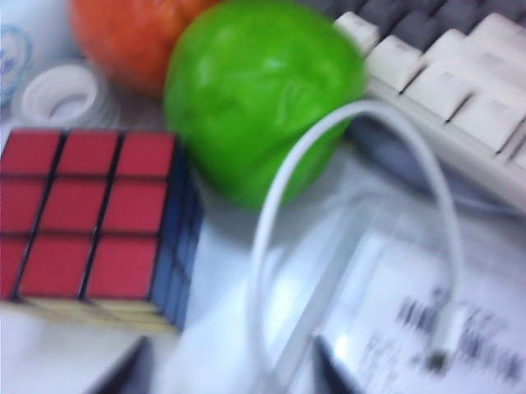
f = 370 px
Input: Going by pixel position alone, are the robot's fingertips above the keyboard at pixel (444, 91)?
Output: no
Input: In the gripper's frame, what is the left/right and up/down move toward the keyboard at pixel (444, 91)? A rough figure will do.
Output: right 8 cm; up 4 cm
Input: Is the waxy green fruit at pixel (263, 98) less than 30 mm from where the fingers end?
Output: no
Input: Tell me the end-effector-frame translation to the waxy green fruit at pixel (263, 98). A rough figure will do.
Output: right 1 cm; up 5 cm; forward 6 cm
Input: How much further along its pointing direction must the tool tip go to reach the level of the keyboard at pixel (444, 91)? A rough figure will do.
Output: 10 cm
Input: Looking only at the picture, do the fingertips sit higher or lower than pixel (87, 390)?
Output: higher
